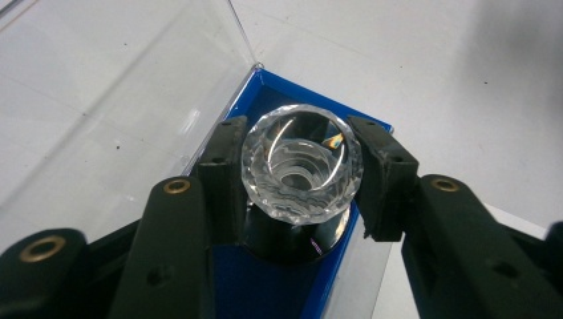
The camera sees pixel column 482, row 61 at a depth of 20.0 centimeters.
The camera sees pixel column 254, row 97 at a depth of 15.8 centimeters.
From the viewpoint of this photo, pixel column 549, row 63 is 20.4 centimeters away.
